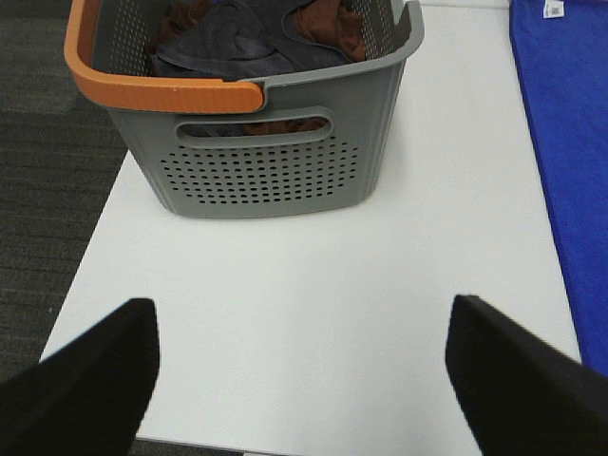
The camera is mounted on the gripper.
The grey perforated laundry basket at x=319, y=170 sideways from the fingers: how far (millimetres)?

20 millimetres right

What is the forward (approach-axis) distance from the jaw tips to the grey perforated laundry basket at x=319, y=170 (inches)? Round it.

12 inches

